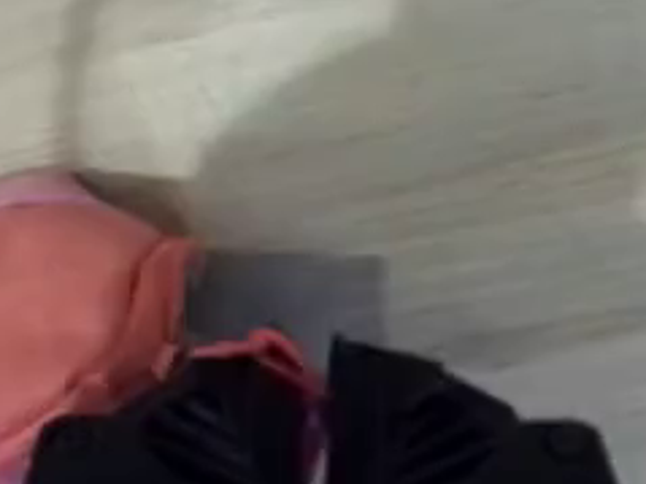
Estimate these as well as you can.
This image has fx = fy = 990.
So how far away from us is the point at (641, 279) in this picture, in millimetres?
230 millimetres
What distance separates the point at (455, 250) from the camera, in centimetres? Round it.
23 centimetres
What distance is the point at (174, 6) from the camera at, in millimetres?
222 millimetres
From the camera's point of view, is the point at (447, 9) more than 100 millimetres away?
Yes
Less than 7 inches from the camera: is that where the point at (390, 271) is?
No
